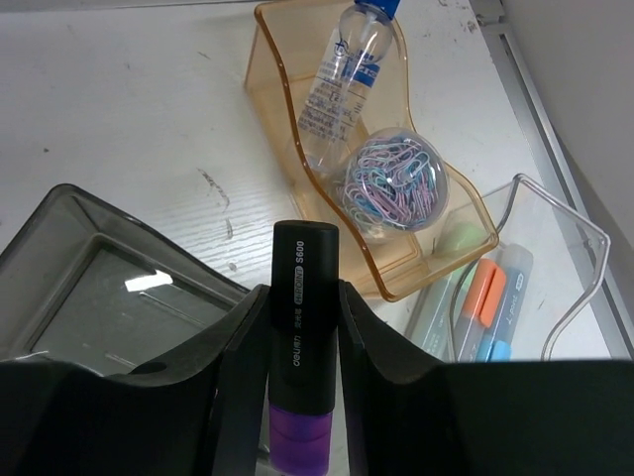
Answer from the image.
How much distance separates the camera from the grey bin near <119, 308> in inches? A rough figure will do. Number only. 8
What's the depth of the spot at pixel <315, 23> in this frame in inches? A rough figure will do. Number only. 9
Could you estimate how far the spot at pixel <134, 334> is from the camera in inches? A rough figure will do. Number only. 8
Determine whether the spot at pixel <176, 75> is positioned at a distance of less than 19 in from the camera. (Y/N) Y
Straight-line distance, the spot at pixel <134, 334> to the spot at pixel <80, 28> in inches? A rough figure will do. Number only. 7
